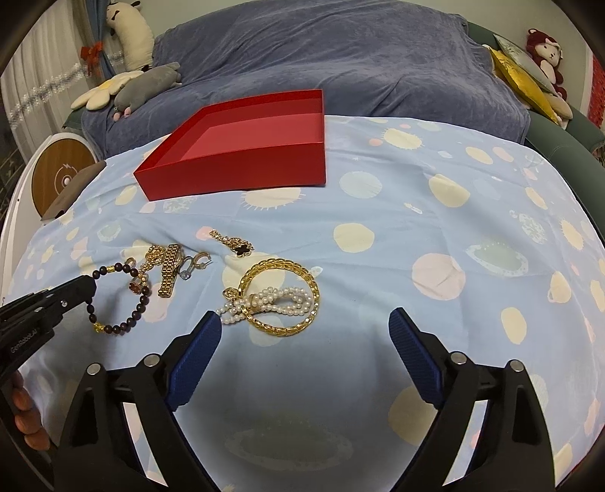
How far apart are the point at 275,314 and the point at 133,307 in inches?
5.32

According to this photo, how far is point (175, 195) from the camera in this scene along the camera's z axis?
25.8 cm

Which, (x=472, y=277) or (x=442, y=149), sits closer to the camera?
(x=472, y=277)

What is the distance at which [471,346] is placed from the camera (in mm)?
122

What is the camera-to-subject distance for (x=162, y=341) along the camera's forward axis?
14.5 centimetres

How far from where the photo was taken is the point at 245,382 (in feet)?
0.417

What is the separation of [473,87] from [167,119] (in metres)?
1.334

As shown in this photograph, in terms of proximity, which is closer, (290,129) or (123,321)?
(123,321)

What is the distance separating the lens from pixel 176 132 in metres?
0.310

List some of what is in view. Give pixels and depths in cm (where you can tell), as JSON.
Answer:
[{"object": "bracelet", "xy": [114, 299]}, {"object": "clover pendant", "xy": [236, 242], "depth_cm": 20.2}]

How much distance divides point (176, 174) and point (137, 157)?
0.270 metres

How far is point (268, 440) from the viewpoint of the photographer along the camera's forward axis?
0.332ft

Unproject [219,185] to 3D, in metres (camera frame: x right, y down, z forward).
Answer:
(-0.093, -0.068, 0.245)

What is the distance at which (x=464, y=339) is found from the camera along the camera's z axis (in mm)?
126

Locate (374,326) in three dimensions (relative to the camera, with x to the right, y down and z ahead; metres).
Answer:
(0.048, 0.054, 0.144)

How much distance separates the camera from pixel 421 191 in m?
0.225

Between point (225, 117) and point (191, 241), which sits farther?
point (225, 117)

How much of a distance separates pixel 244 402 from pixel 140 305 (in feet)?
0.404
